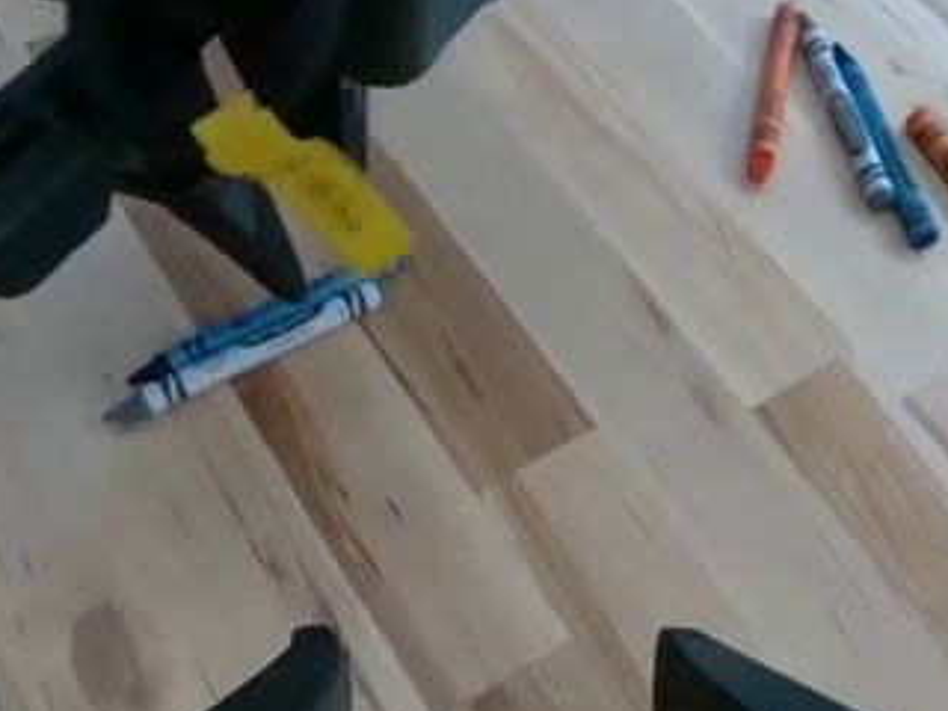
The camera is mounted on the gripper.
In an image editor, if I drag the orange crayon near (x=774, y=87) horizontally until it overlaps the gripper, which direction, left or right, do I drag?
Left
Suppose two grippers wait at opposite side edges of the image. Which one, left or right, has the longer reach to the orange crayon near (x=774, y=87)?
Left
